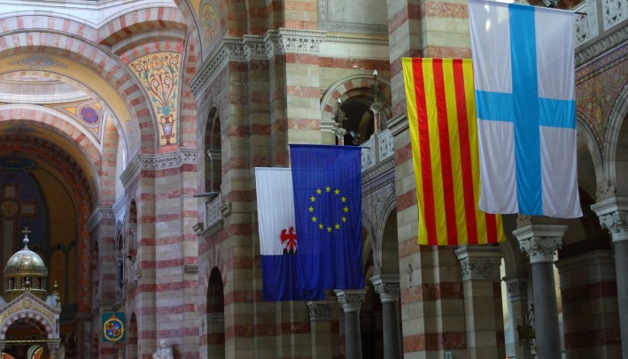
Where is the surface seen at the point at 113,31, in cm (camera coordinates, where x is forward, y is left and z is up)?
(3489, 710, 526)

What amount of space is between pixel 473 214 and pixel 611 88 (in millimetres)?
2882

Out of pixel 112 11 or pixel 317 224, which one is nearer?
pixel 317 224

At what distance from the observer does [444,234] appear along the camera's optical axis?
13836mm

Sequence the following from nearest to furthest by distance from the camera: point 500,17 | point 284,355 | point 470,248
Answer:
point 500,17 < point 470,248 < point 284,355

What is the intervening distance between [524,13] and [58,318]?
35.0 metres

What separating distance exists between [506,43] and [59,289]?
145 ft

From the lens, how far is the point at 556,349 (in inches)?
607

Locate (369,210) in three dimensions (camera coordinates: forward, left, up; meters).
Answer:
(21.34, -1.21, -0.68)

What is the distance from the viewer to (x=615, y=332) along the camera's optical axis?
711 inches

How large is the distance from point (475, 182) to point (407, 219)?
2.45 meters

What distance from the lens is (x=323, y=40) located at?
75.5 ft

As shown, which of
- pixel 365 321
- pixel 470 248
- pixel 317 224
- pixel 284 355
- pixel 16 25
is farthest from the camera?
pixel 16 25

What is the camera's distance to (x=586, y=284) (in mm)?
18713

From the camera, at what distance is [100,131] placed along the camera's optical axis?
43.8 meters

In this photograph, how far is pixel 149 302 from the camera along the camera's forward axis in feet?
112

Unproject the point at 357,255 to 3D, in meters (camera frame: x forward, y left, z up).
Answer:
(18.55, -0.82, -1.45)

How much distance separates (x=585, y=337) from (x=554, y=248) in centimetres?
359

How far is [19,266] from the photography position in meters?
45.9

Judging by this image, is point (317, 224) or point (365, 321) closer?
point (317, 224)

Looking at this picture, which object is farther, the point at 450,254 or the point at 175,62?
the point at 175,62

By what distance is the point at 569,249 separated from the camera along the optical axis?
19.3 meters

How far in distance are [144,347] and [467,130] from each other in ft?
73.6
